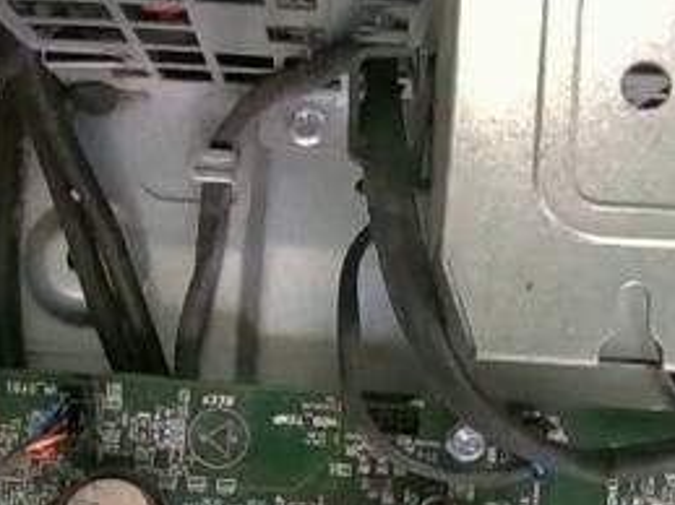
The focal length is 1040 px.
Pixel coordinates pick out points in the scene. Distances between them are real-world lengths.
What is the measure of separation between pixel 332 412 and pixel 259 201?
5.0 cm

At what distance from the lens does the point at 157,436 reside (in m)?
0.209

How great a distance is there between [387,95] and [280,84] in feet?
0.185

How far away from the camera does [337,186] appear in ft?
0.747

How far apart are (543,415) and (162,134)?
0.336 ft

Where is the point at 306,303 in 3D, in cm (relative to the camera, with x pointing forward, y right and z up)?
(22.6, -0.7, -1.1)

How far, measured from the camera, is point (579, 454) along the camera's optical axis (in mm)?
187

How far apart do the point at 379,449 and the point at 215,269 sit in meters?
0.054

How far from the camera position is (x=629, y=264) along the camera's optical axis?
0.131 metres

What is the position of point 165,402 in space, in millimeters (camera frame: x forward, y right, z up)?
(210, -35, -31)

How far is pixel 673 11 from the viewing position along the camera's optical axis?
0.134m

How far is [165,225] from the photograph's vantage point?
0.230 metres

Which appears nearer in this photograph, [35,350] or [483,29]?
[483,29]

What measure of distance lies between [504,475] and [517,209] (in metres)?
0.094

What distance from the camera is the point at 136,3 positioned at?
17.0 centimetres

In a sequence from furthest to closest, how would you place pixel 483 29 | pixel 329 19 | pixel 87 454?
pixel 87 454 → pixel 329 19 → pixel 483 29

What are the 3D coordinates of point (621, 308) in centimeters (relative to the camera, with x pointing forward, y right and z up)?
(13.1, 3.6, -0.7)

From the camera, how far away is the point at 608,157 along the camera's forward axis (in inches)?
5.20

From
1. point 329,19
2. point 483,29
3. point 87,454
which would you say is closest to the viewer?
point 483,29

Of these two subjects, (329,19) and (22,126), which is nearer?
(329,19)

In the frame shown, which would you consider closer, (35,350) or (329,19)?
(329,19)

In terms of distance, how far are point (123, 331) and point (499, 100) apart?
0.116 m

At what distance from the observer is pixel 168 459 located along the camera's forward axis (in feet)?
0.685
